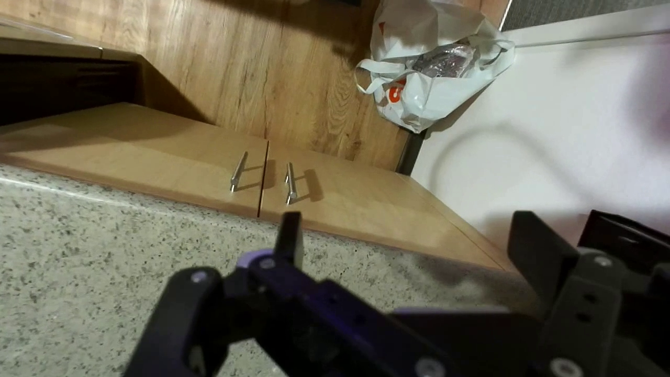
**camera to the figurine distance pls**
No figurine in view.

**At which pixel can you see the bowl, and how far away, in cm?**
No bowl in this image.

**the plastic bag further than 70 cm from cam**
Yes.

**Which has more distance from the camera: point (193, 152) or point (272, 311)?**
Point (193, 152).

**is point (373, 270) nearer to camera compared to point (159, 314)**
No.

